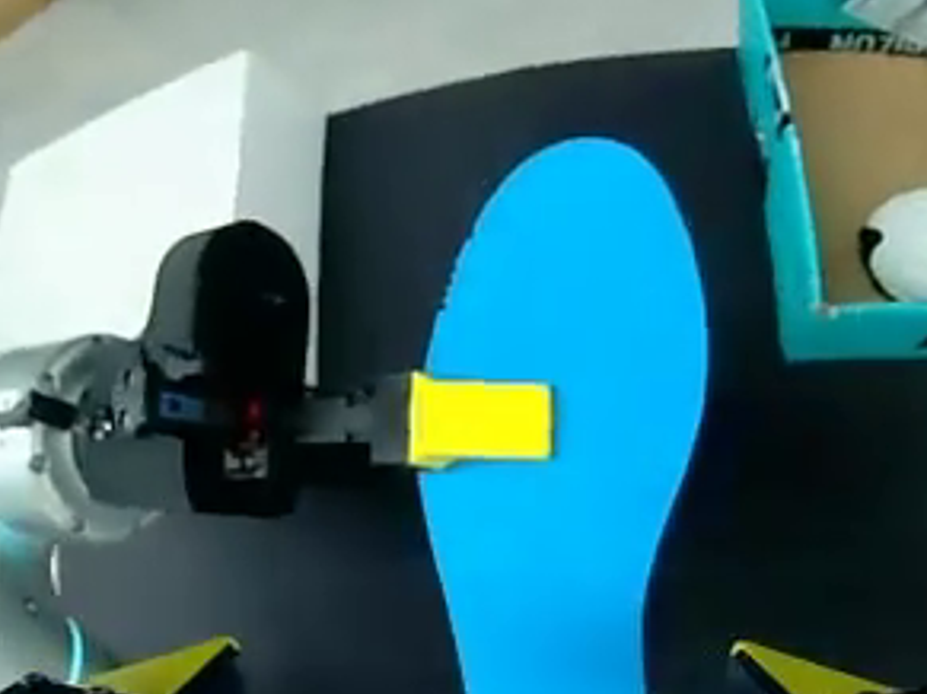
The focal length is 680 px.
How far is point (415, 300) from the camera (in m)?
0.589
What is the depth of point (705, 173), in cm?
52.1
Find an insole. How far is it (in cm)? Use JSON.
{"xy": [571, 288], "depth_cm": 20.4}
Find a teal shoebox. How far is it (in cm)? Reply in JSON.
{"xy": [877, 71], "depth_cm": 46.8}
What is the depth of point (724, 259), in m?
0.511
